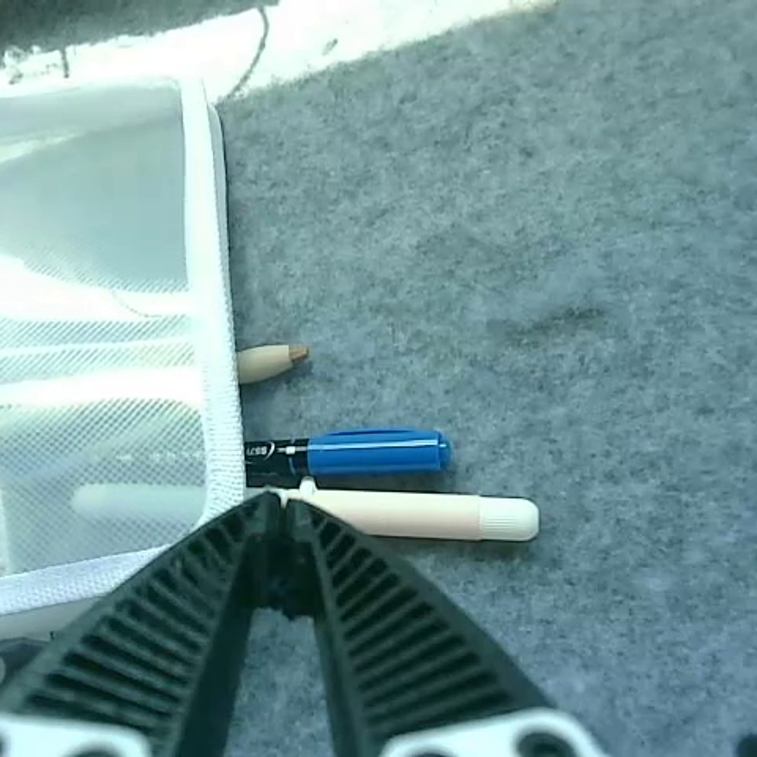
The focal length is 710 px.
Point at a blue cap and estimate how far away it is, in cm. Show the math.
Location: (371, 450)
Edge pixels: (308, 451), (450, 451)
Size in the image = 450 - 308 = 142 px
Physical size ≈ 4.0 cm
Distance from the camera = focal length × physical size / size in the image = 710 × 4.0 / 142 = 20.0 cm
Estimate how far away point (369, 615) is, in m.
0.10
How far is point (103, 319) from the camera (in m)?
0.26
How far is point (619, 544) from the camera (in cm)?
18.6
